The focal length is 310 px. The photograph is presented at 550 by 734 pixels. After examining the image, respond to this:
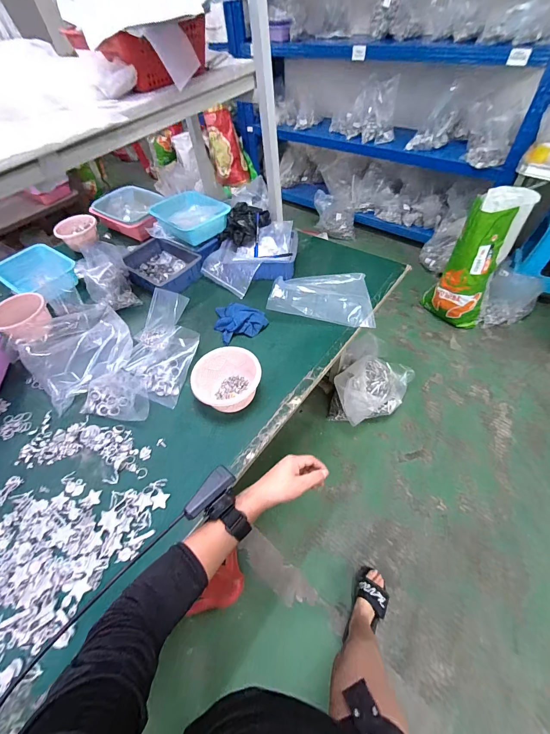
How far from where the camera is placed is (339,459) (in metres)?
1.246

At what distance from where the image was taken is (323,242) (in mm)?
1029

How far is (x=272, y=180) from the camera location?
910 millimetres

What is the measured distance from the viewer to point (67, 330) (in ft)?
2.768

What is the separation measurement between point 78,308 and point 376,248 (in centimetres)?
177.1

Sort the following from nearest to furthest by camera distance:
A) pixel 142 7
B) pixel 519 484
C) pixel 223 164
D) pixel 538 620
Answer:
pixel 142 7 → pixel 538 620 → pixel 519 484 → pixel 223 164

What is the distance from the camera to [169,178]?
1153 millimetres

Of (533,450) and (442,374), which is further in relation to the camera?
(442,374)

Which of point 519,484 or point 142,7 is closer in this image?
point 142,7

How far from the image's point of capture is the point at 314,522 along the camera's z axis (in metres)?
1.134

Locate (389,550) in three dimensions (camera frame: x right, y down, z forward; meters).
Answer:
(0.401, 0.644, 1.085)

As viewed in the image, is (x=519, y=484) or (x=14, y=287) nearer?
(x=14, y=287)

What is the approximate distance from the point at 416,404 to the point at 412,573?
64.1cm

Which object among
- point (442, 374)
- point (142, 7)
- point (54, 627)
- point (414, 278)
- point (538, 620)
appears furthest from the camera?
point (414, 278)

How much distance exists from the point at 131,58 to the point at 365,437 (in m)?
1.311

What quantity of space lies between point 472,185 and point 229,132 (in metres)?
1.655

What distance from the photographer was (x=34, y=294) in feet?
2.825

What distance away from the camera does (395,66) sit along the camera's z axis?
161.7 cm

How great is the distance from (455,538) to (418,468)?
254mm

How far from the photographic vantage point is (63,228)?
1.045 meters

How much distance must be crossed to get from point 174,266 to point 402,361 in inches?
39.76

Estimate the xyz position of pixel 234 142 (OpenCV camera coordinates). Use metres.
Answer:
(-0.300, -1.652, 2.279)

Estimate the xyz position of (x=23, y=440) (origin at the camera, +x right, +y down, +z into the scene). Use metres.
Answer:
(-0.559, 0.162, 0.687)
